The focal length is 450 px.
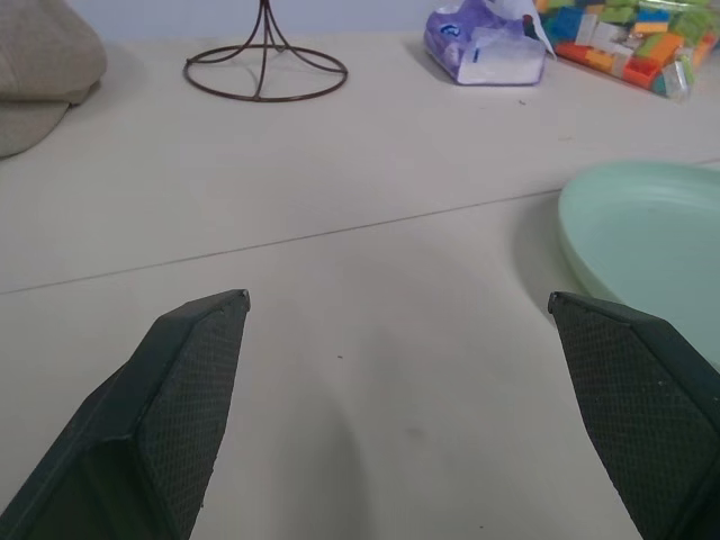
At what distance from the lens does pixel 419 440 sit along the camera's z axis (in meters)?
0.17

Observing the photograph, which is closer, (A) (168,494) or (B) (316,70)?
(A) (168,494)

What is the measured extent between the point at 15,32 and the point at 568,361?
0.38 meters

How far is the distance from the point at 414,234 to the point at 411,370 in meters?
0.10

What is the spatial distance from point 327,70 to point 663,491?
44.9 centimetres

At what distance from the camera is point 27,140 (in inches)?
11.59

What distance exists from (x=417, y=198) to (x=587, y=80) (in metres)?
0.33

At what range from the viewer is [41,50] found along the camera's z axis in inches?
12.00

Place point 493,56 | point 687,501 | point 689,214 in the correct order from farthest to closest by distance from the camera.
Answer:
point 493,56
point 689,214
point 687,501

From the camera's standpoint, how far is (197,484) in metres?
0.07

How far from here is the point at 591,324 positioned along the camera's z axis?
3.44 inches

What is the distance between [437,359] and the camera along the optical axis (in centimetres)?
19.2

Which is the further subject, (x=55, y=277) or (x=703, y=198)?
(x=703, y=198)

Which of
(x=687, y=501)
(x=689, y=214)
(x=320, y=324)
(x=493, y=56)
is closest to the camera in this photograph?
(x=687, y=501)

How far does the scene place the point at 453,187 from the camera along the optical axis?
0.967 feet

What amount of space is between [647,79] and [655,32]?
45mm

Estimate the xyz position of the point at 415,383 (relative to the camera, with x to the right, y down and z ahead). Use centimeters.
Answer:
(2.3, 4.5, 18.3)

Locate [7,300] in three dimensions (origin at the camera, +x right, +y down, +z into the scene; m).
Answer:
(-0.164, 0.013, 0.203)

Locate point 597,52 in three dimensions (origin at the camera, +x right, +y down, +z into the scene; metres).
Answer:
(0.264, -0.246, 0.485)

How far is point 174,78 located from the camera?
1.322ft

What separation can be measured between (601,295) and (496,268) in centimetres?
5.4

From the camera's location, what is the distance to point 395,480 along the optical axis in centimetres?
15.5

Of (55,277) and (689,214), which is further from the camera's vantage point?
(689,214)
